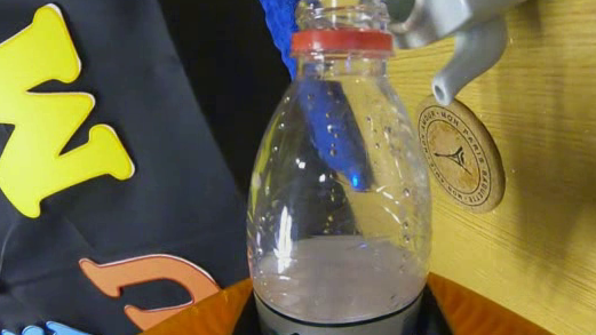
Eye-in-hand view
With the round coaster at 461,153 set to zero depth, the spot at 196,284 sits at 44.0 cm.
As the crow flies, the round coaster at 461,153 to the spot at 227,333 is 18.9 cm.
The z-distance from the camera to the spot at 344,270 is 9.6 cm.
